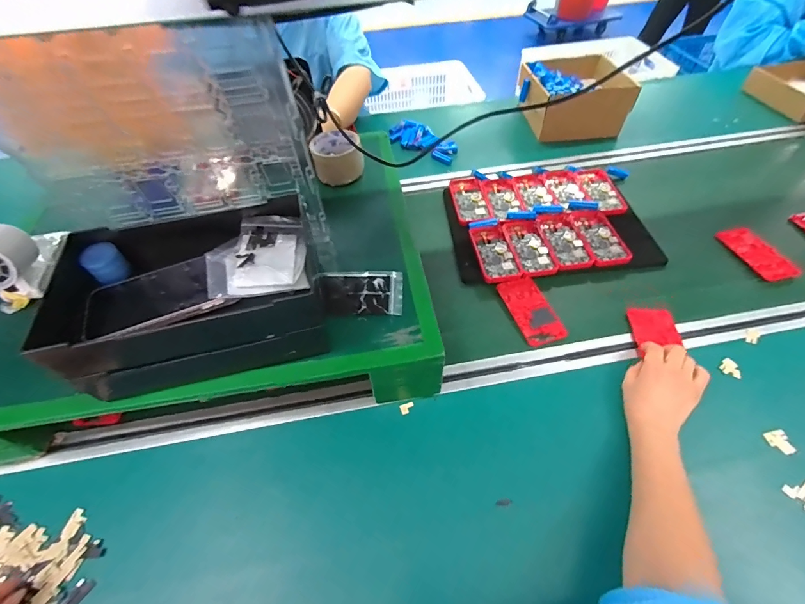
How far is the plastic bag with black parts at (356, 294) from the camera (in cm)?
50.2
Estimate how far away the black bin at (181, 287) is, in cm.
45.8
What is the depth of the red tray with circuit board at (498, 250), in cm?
67.2
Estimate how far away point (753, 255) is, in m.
0.66
